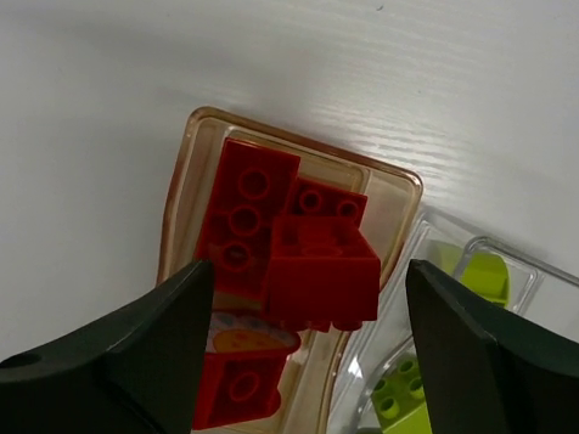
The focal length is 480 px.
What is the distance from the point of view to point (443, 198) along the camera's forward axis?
0.224m

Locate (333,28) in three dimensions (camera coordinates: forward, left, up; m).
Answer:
(0.207, -0.020, 0.083)

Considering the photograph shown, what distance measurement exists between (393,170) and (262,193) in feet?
0.214

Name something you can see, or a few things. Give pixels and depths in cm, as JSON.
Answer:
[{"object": "translucent peach-orange container", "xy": [179, 201], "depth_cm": 22.1}]

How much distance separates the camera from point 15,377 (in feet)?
0.202

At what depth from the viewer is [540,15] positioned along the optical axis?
20.7 cm

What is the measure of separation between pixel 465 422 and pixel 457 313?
0.068 feet

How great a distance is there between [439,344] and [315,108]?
0.133 meters

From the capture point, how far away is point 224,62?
0.209 metres

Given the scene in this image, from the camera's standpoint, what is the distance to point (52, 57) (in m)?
0.208

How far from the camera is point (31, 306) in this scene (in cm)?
23.1

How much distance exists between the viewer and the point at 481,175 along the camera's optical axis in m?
0.222

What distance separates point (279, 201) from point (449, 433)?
11.6cm

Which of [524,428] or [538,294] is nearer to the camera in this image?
[524,428]

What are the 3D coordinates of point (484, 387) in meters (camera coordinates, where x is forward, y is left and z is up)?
(0.081, -0.034, -0.029)

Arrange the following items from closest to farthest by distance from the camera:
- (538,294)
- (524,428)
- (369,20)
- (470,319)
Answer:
(524,428)
(470,319)
(369,20)
(538,294)

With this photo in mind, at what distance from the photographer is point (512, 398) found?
0.230ft

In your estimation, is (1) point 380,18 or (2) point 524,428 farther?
(1) point 380,18
